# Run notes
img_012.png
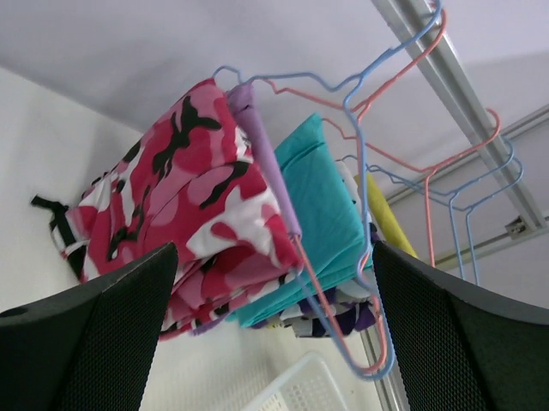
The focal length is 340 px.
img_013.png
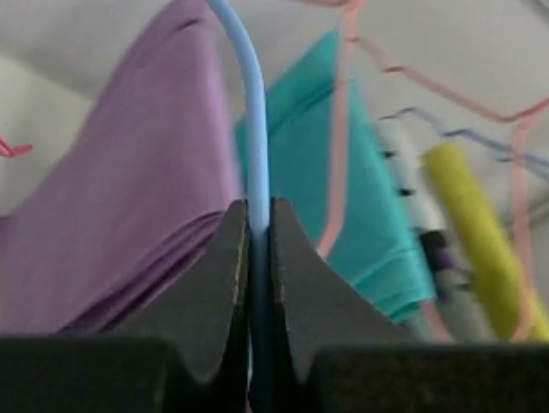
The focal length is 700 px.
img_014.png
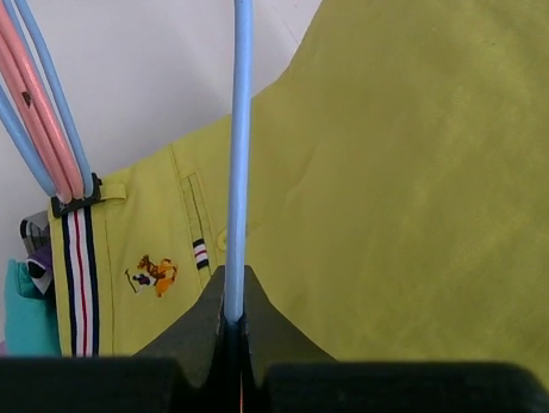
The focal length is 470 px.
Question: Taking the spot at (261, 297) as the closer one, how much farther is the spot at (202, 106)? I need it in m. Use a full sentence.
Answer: The camera's distance to the spot at (202, 106) is greater than its distance to the spot at (261, 297) by 0.408 metres.

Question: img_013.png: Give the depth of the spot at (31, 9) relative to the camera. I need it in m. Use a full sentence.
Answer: The picture puts the spot at (31, 9) at a depth of 0.733 metres.

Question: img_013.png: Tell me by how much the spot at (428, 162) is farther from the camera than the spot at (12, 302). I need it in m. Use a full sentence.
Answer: The extra depth of the spot at (428, 162) over the spot at (12, 302) is 0.191 metres.

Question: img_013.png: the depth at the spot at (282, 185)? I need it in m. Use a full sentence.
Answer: The spot at (282, 185) appears at a camera distance of 0.607 metres.

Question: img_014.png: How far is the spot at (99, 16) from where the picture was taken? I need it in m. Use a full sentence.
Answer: The spot at (99, 16) has a depth from the camera of 0.509 metres.

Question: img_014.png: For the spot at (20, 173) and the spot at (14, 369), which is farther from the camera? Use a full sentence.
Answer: Depth comparison of the spot at (20, 173) and the spot at (14, 369): the farther is the spot at (20, 173).

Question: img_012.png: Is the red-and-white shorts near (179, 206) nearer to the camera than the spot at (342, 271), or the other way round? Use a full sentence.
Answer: Of the spot at (342, 271) and the red-and-white shorts near (179, 206), the camera is closer to the red-and-white shorts near (179, 206).

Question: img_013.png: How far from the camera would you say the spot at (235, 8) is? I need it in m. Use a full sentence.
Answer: The spot at (235, 8) lies at roughly 0.758 metres from the camera.

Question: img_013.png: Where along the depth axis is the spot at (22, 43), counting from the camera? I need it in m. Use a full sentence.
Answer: The camera sees the spot at (22, 43) at a depth of 0.770 metres.

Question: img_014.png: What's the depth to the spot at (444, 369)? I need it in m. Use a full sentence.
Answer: The picture puts the spot at (444, 369) at a depth of 0.035 metres.

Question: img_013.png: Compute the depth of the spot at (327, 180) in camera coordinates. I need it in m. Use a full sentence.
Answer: From the lens, the spot at (327, 180) is about 0.576 metres away.

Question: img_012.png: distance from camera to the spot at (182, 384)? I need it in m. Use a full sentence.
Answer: The spot at (182, 384) appears at a camera distance of 0.497 metres.

